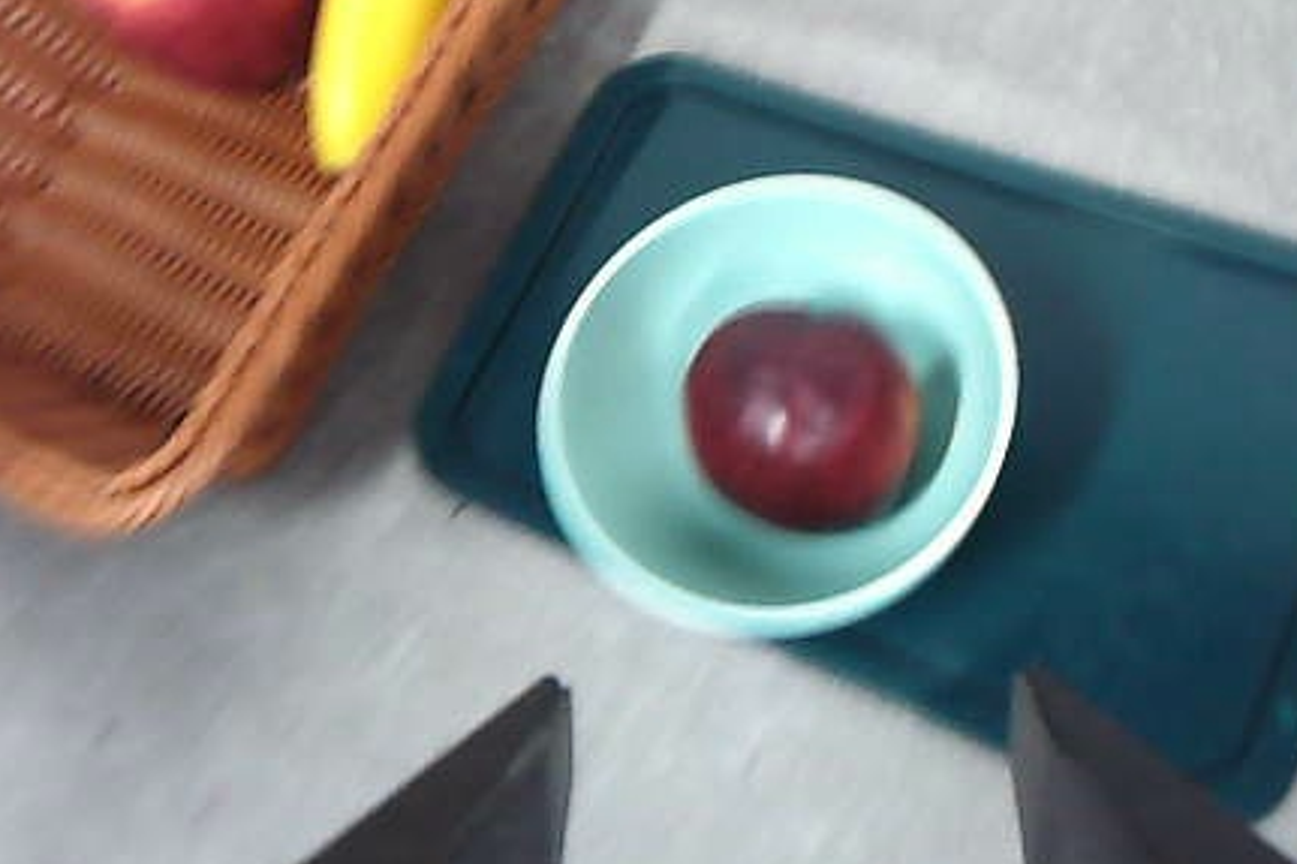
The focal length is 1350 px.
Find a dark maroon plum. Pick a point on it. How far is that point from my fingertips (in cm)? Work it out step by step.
Where the fingertips would meet: pixel (796, 719), depth ≈ 12.3 cm
Dark maroon plum: pixel (807, 419), depth ≈ 33.1 cm
Forward = object depth - fingertip depth = 33.1 - 12.3 = 20.8 cm
Right of the fingertips ≈ 0.4 cm
Down from the fingertips ≈ -2.3 cm
Total distance = sqrt(forward^2 + right^2 + down^2) = sqrt(20.8^2 + 0.4^2 + (-2.3)^2) = 20.9 cm
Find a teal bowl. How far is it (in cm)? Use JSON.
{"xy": [633, 465], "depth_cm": 36.8}
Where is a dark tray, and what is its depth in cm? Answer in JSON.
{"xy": [1214, 522], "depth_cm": 35.8}
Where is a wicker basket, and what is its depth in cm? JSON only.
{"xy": [73, 278], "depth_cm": 45.9}
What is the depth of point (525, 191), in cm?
44.5
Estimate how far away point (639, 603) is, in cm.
38.7
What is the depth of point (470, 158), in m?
0.454
